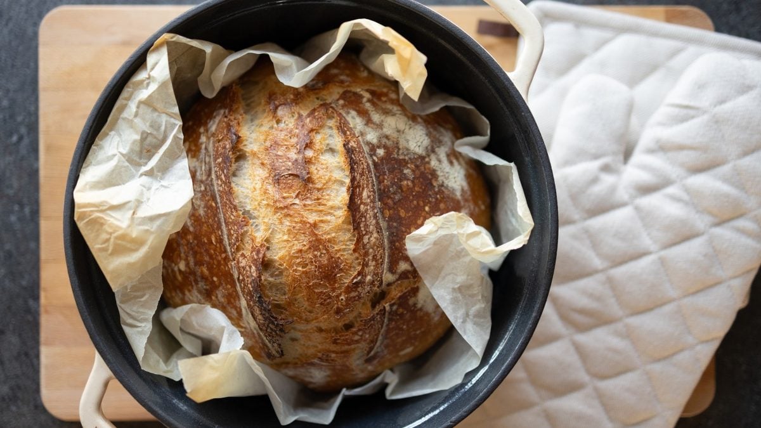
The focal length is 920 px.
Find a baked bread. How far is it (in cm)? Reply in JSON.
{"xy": [318, 219], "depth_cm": 48.8}
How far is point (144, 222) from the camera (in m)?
0.479
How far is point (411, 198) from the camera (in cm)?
50.3
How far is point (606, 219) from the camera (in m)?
0.593
